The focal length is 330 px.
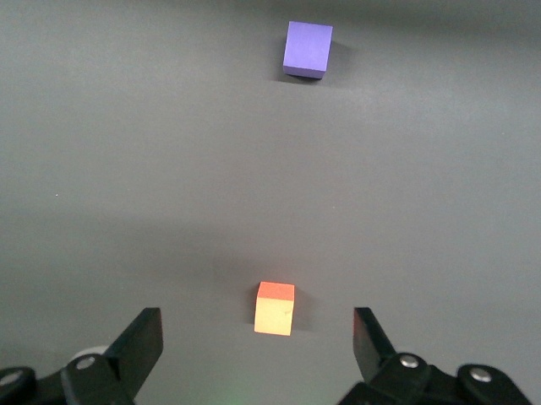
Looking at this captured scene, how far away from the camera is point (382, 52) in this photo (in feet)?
1.64

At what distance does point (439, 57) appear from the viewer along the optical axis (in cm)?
49.5

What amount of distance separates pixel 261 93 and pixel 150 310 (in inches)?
17.29

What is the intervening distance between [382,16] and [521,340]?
1.947ft

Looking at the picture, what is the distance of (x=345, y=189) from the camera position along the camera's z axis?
541 millimetres

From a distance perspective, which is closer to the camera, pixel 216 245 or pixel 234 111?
pixel 234 111

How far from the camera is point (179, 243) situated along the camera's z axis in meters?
0.58

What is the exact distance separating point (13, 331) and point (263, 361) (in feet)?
1.62

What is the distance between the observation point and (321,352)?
59.8cm

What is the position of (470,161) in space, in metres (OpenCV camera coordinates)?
(0.316, -0.068, 0.519)

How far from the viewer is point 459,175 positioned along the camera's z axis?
1.719ft

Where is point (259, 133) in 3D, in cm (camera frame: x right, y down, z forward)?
(-2.1, -11.4, 53.4)

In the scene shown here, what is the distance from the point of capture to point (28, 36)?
53.2 centimetres

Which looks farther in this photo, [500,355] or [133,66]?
[500,355]

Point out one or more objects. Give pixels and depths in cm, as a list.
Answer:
- orange block (275, 308): 52.3 cm
- purple block (308, 50): 45.1 cm

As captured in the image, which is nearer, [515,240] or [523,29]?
[523,29]

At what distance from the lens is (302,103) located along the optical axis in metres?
0.52

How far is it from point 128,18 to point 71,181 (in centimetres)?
29.2
